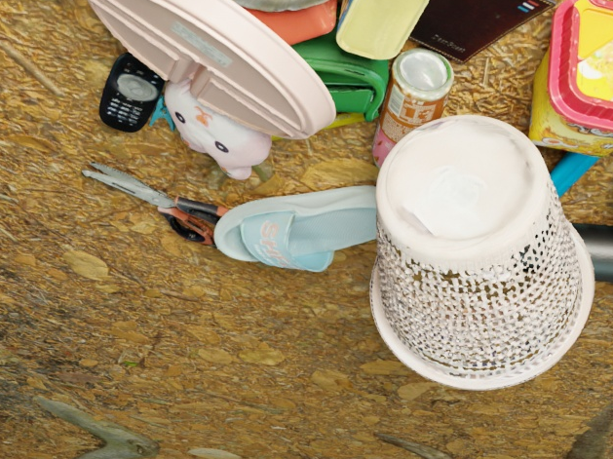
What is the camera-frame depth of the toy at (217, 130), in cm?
89.5
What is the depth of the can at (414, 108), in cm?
85.6
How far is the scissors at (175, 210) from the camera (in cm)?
109.4
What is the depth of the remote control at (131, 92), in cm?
88.9
